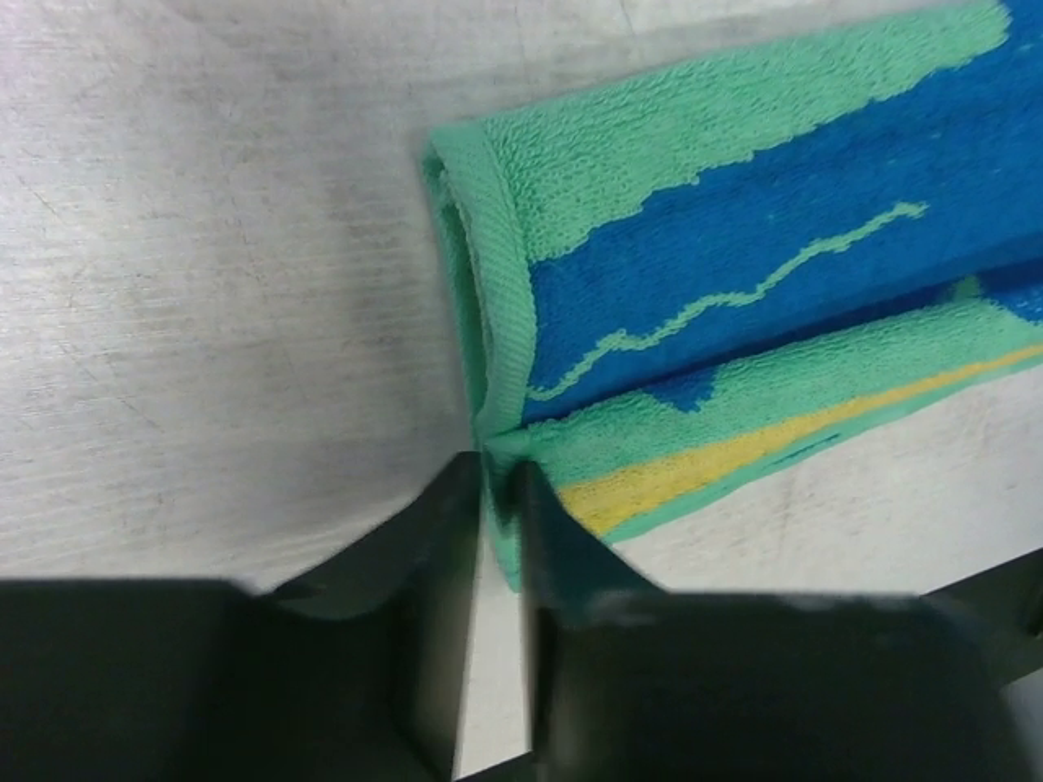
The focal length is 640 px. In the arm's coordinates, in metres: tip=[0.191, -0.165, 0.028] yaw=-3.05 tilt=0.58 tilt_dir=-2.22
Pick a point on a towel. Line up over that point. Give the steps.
Towel: pixel (726, 261)
Where the gripper would land: (496, 472)
Gap right in the picture ≈ 0.055 m
Gap up in the picture ≈ 0.045 m
Picture right, in the arm's axes = (cos(yaw), sin(yaw)) = (cos(-3.05), sin(-3.05)) = (-0.996, -0.091)
Picture up, in the arm's axes = (-sin(yaw), cos(yaw)) = (0.091, -0.996)
Move = gap right * picture right + gap up * picture up = 0.055 * (-0.996, -0.091) + 0.045 * (0.091, -0.996) = (-0.051, -0.050) m
Target = tip + move = (0.191, -0.165) + (-0.051, -0.050) = (0.140, -0.215) m
Length of the move = sqrt((-0.051)^2 + (-0.050)^2) = 0.071 m
Lined up already (within 0.02 m)? 0.071 >= 0.02, so no
